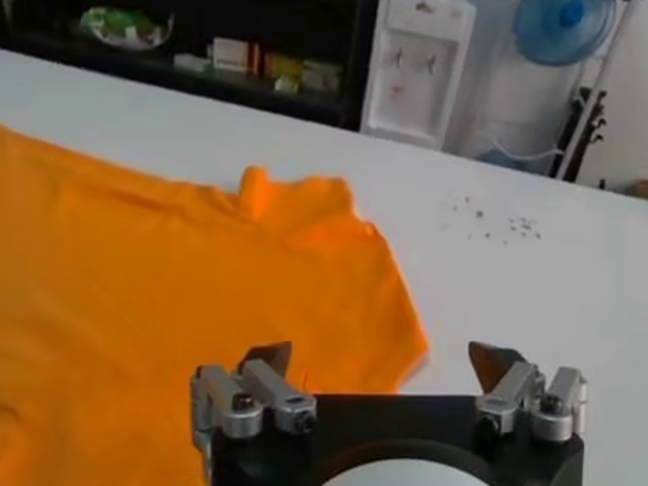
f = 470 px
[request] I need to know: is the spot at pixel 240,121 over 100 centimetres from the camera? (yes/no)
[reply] No.
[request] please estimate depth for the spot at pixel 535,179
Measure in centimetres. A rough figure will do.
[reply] 64 centimetres.
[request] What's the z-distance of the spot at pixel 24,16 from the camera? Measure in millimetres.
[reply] 1963 millimetres.
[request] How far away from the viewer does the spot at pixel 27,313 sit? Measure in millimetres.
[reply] 357 millimetres.
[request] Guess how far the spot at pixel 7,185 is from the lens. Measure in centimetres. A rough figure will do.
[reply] 49 centimetres.
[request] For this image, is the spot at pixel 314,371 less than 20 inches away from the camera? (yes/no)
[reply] Yes.
